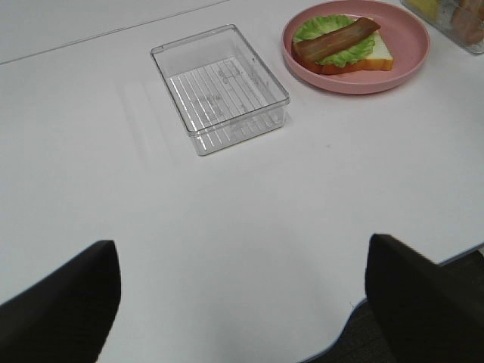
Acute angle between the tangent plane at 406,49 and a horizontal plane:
23 deg
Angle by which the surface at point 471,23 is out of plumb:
11 deg
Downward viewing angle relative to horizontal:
54 deg
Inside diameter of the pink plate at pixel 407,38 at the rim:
0.20 m
